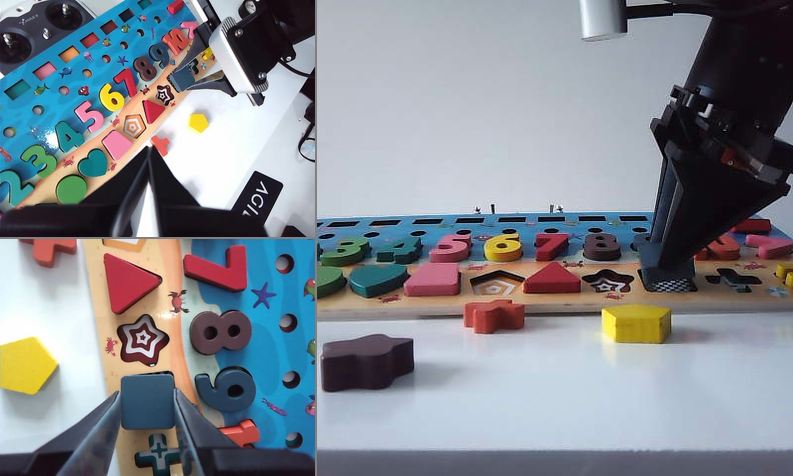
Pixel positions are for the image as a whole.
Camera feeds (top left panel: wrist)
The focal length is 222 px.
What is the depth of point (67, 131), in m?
0.278
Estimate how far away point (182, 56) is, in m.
0.390
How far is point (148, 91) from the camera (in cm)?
34.6
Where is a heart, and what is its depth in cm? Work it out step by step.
Location: (93, 163)
Endpoints: (87, 157), (103, 174)
Apparent span = √((103 - 87)² + (174 - 157)²) = 23 px
Physical span ≈ 3.1 cm
Distance from the camera = focal length × physical span / apparent span = 222 × 3.1 / 23 = 29.9 cm
